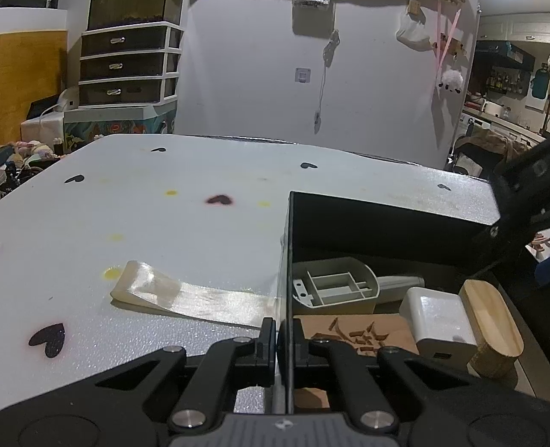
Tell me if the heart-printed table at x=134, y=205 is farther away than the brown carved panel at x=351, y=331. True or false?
True.
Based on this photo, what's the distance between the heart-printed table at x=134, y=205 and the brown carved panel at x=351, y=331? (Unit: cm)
26.9
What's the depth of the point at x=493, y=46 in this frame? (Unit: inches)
84.8
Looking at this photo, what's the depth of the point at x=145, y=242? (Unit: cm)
27.1
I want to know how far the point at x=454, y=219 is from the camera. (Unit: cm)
22.4
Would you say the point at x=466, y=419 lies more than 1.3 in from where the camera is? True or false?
True.
